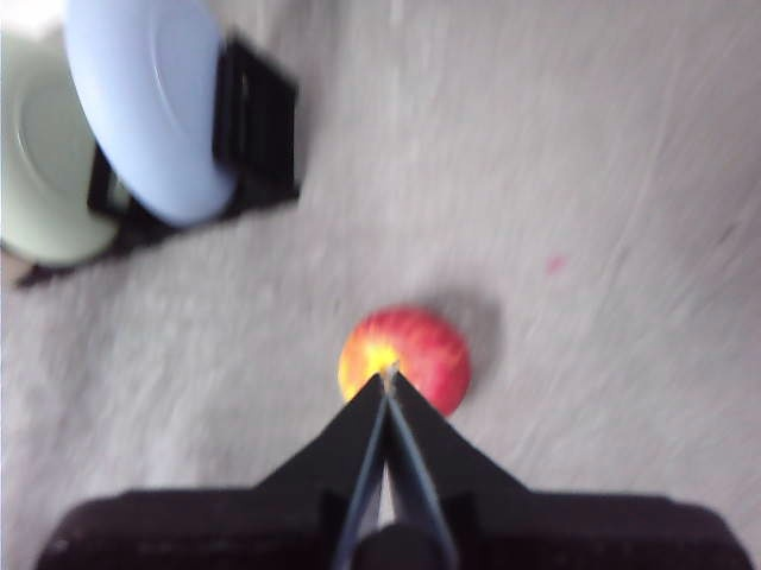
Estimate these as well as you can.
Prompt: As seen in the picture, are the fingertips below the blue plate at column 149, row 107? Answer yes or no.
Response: Yes.

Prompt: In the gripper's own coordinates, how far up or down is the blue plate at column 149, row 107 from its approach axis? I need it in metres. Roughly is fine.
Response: You'd move 0.05 metres up.

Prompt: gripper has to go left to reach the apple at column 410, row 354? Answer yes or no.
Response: No.

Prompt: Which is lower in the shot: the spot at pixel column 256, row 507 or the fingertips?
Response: The spot at pixel column 256, row 507 is lower in the shot.

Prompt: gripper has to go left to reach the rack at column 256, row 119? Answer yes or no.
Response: Yes.

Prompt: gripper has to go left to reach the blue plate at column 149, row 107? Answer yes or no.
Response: Yes.

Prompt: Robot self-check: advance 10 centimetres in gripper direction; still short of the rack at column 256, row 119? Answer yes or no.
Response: Yes.

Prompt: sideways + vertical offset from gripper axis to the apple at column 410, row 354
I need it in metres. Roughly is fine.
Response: Move 0.01 metres right and 0.07 metres down.

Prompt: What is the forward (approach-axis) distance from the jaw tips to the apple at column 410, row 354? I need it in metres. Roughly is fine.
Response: 0.14 metres along the approach axis.

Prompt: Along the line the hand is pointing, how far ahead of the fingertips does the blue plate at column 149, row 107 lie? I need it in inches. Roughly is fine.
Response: Around 9 inches to go.

